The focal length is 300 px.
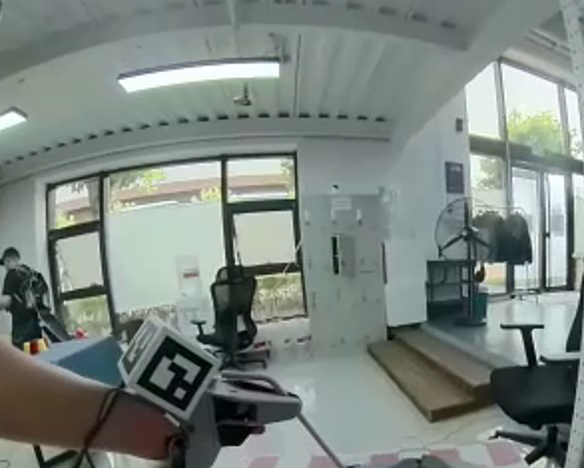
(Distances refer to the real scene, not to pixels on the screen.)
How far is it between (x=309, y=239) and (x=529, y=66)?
5036 mm

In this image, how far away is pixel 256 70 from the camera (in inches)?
87.34

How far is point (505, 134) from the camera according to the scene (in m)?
4.001

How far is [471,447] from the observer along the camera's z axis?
1.495 feet

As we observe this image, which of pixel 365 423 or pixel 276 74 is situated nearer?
pixel 365 423

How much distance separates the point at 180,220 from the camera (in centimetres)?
401.8

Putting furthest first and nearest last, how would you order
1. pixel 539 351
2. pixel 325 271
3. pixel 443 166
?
pixel 443 166
pixel 325 271
pixel 539 351

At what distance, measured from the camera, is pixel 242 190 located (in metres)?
4.024

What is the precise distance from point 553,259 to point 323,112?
427.7 cm

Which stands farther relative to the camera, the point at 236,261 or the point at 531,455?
the point at 236,261

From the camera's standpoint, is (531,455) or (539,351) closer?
(531,455)

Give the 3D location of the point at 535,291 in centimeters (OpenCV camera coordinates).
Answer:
(384.1, 77.1, 371.8)

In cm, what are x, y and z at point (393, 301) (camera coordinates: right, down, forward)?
(108.6, 72.8, 314.8)

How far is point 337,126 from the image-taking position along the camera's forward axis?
370.2cm

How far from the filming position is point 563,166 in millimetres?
3948

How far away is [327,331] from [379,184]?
1.895m

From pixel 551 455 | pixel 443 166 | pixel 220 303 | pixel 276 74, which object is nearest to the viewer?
pixel 551 455

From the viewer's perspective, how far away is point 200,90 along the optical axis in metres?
3.167

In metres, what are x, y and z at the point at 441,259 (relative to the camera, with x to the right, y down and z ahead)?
(1.751, 0.257, 3.319)

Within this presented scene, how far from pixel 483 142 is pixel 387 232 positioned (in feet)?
7.687

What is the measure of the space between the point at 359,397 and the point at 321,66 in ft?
9.375

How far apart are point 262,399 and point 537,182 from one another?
5506mm

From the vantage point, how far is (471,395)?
4.879ft
